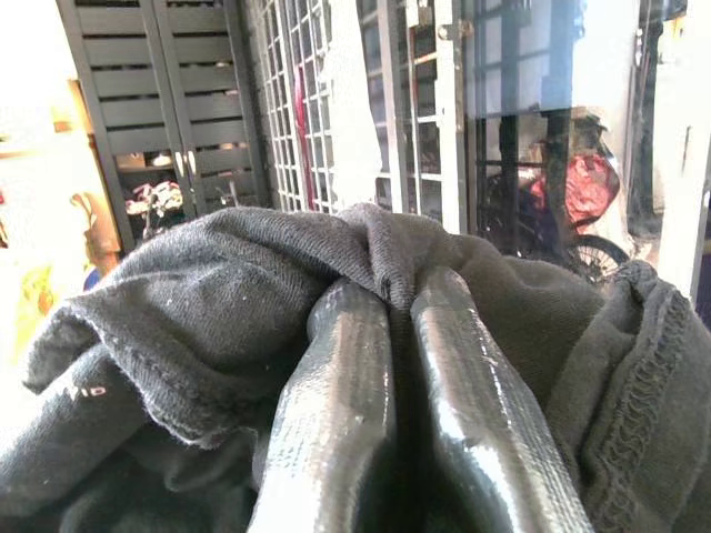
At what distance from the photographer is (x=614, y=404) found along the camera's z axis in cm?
8.6

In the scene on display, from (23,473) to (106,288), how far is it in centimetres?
4.0

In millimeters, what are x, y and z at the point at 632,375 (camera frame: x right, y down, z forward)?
(54, 23, 87)

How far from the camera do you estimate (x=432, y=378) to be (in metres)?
0.062

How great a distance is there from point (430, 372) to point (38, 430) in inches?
3.00

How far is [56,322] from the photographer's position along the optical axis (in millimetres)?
87

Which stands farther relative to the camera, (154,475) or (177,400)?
(154,475)

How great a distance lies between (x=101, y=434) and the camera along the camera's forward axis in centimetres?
9.0

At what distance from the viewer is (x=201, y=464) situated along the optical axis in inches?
4.11

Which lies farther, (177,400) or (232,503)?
(232,503)

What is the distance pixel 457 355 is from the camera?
0.063 metres

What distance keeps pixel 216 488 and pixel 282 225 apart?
0.225 feet

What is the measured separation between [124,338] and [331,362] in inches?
1.58

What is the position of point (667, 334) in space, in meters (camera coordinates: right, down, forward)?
(0.062, 0.015, 0.089)

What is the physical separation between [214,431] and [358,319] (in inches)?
1.34

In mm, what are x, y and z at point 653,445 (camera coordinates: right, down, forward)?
(55, 34, 82)

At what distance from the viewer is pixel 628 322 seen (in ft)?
0.326

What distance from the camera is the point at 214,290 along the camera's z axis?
0.085 metres

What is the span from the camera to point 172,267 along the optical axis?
0.095 m

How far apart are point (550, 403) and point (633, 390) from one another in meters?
0.015
